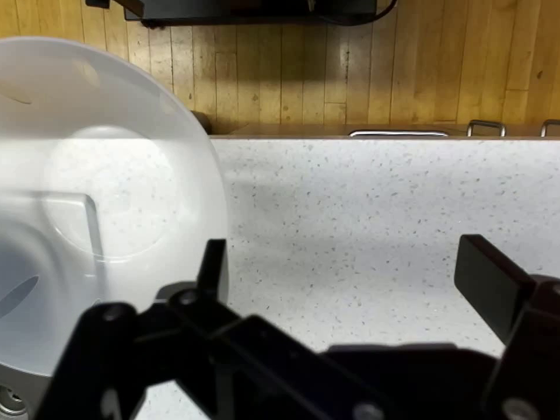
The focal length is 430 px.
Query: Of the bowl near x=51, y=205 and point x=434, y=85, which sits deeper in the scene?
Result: Point x=434, y=85.
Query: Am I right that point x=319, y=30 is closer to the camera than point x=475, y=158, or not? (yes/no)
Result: No.
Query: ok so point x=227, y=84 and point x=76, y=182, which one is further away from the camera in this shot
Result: Point x=227, y=84.
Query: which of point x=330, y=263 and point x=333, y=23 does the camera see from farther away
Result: Point x=333, y=23.
